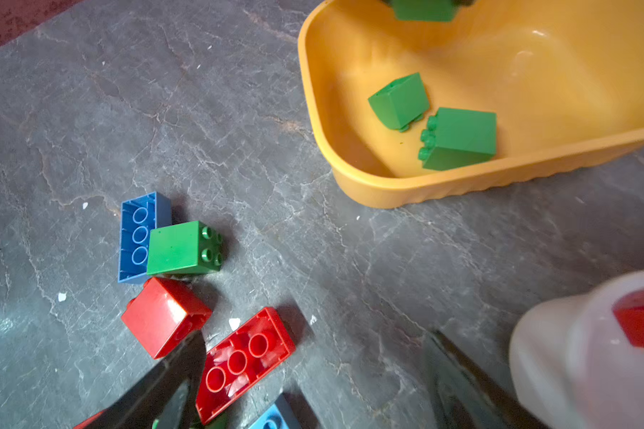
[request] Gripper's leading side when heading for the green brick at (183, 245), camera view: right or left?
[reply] left
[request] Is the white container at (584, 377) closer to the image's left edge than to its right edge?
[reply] no
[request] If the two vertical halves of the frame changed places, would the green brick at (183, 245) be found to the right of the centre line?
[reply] yes
